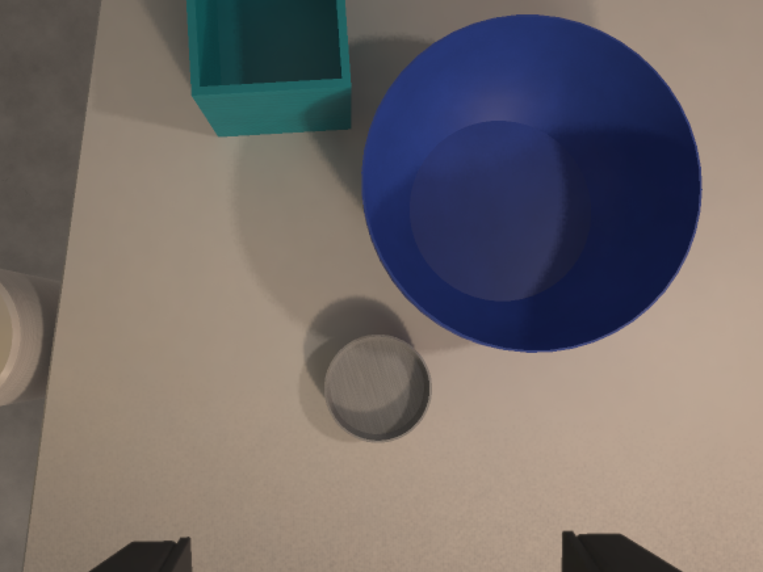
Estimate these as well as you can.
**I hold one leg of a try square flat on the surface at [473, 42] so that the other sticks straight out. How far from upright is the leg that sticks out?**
83 degrees.

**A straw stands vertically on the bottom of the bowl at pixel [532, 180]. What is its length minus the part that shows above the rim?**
0.07 metres.

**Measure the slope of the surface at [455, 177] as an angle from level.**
0 degrees.

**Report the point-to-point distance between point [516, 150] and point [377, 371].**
0.16 metres.

